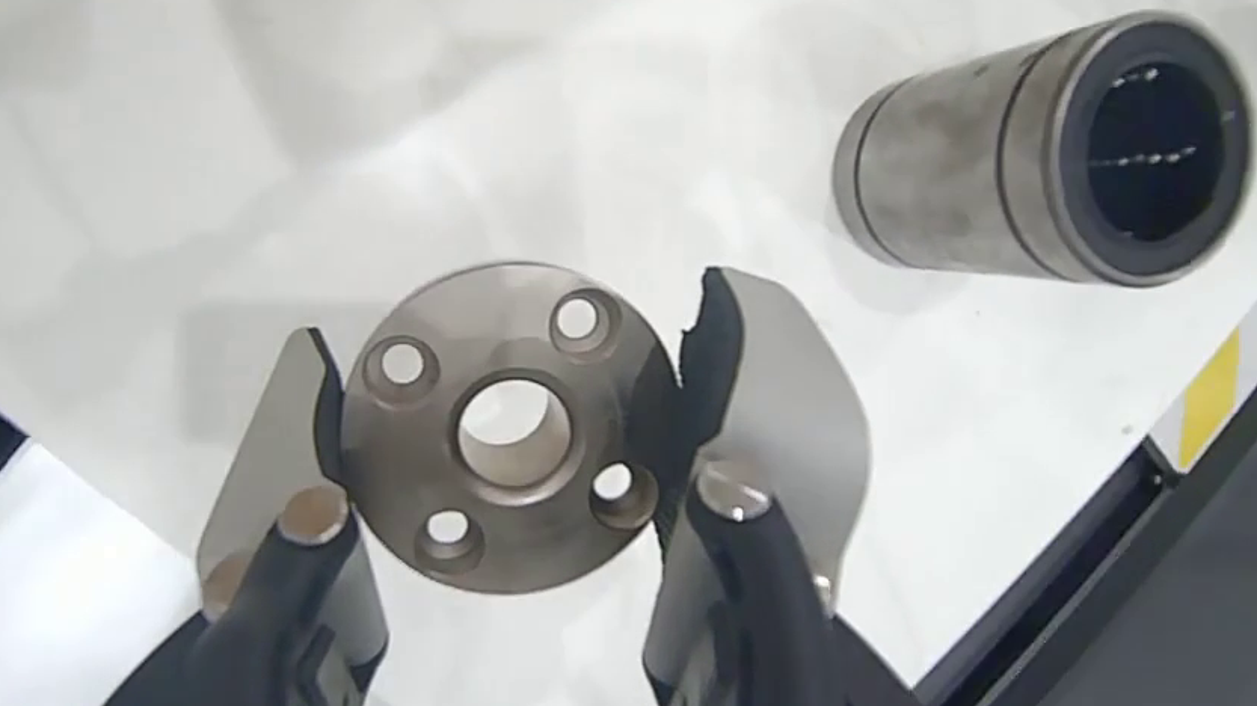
[request] I need the width of the steel cylinder bearing. Use inches.
[reply] 1.9
[request] Depth reading at the steel cylinder bearing? Use inches.
[reply] 5.2
